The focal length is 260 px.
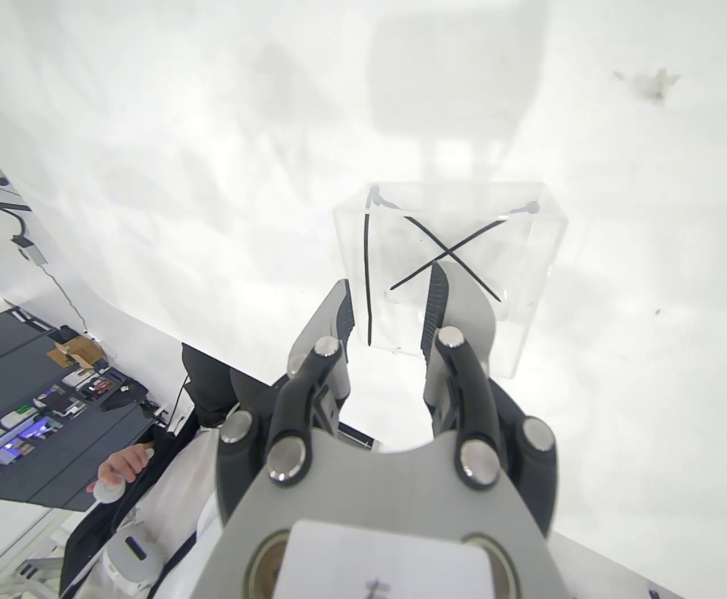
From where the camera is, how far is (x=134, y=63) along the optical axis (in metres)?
0.15

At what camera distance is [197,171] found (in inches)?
7.19

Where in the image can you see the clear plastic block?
[527,274]

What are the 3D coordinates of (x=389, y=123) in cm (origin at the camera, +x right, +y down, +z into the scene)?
(0.2, -7.7, 12.4)

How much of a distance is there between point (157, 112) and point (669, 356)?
13.66 inches

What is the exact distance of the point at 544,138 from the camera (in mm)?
108

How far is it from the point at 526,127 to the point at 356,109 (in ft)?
0.26

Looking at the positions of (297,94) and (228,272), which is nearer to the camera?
(297,94)

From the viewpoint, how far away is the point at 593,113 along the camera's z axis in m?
0.10

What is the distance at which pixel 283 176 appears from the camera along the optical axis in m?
0.16

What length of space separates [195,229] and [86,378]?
520.1 cm

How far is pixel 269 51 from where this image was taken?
124 mm

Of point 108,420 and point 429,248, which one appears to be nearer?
point 429,248

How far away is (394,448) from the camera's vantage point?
1.118 feet

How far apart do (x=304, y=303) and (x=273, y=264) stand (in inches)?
1.73

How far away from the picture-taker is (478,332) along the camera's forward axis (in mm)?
87

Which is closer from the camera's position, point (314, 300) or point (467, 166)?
point (467, 166)

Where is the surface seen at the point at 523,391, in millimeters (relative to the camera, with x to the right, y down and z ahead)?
(109, 87, 198)
